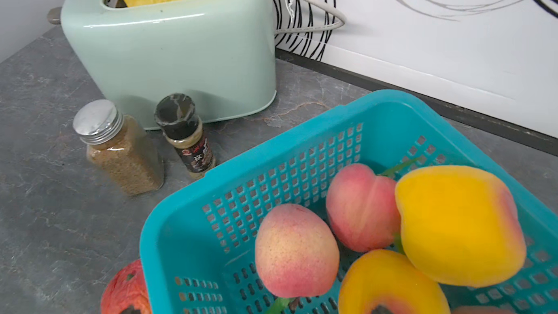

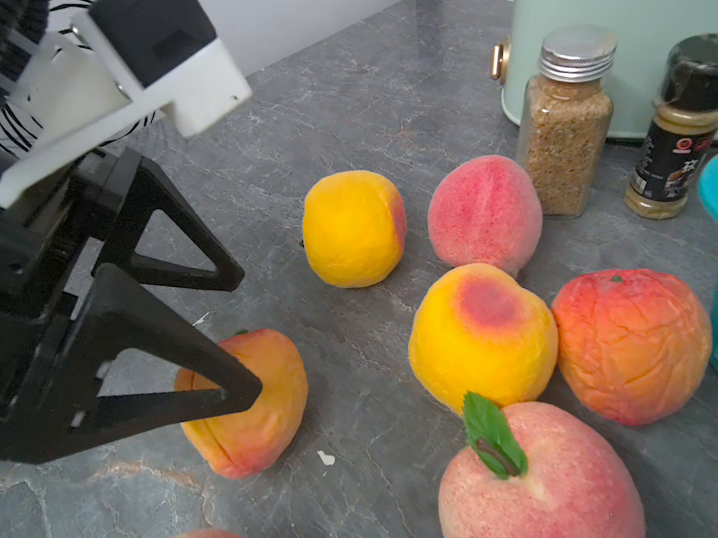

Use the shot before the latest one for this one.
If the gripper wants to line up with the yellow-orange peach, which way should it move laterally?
right
